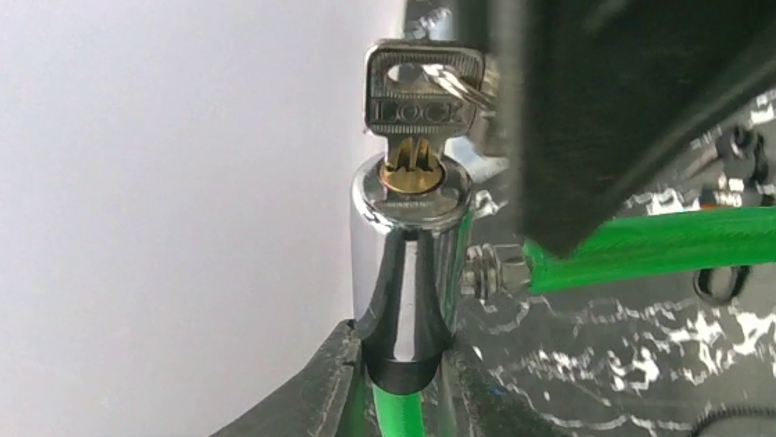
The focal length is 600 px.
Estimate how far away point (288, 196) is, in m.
0.734
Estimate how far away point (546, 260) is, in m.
0.121
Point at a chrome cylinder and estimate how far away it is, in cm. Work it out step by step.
Pixel: (410, 226)
Edges: (353, 272), (460, 276)
Span in the image = √((460 - 353)² + (276 - 272)²) = 107 px
Physical span ≈ 2.0 cm
Distance from the camera = focal length · physical span / span in the image = 600 · 2.0 / 107 = 11.2 cm
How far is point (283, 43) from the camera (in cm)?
73.8
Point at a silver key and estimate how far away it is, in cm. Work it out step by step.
Pixel: (415, 114)
Edges: (420, 192), (426, 41)
Span in the image = √((426 - 420)² + (192 - 41)²) = 151 px
Physical span ≈ 2.4 cm
Distance from the camera = focal length · physical span / span in the image = 600 · 2.4 / 151 = 9.5 cm
